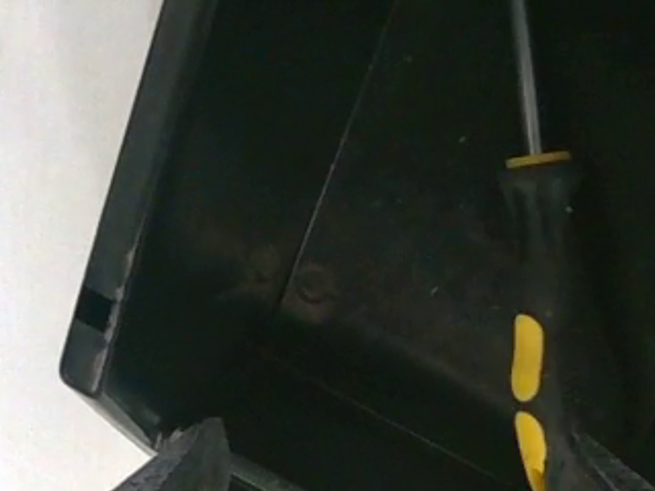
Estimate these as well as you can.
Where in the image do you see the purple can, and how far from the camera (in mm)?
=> The camera can't see the purple can from here.
